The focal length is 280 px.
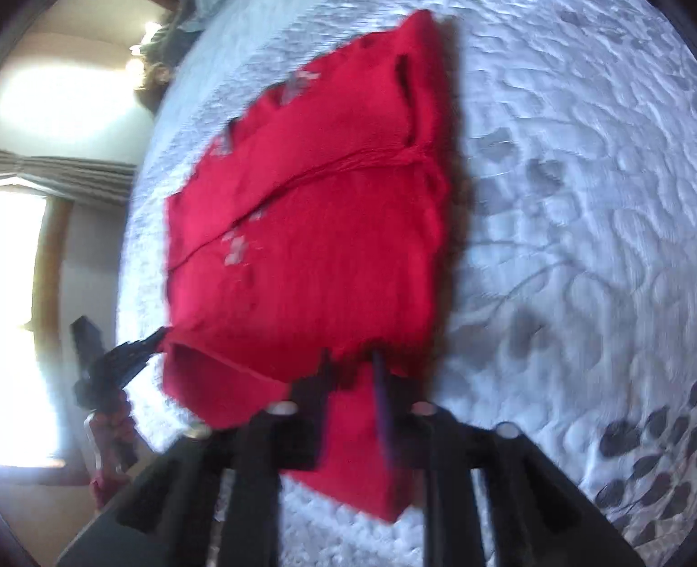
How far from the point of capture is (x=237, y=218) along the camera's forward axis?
0.267 metres

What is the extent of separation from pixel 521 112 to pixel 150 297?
70.3cm

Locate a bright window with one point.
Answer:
(15, 309)

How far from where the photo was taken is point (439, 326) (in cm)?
15.0

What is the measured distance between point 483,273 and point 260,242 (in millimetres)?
189

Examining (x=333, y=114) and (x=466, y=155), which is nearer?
(x=466, y=155)

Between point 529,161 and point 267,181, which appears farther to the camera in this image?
point 267,181

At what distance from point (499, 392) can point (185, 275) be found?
0.396 meters

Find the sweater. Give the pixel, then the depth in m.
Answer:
(304, 217), 0.214 m

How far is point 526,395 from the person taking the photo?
11.5cm

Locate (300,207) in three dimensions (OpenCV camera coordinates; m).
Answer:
(-0.039, -0.062, 0.218)

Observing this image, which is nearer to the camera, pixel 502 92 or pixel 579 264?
pixel 579 264

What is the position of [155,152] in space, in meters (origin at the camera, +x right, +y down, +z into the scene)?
(-0.680, -0.467, 0.728)

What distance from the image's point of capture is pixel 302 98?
0.235 m

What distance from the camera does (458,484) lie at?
4.7 centimetres

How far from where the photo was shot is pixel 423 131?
152mm

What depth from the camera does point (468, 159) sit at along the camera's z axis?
0.479ft

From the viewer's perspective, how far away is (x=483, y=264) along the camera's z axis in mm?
137

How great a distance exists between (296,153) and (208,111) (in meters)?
0.458
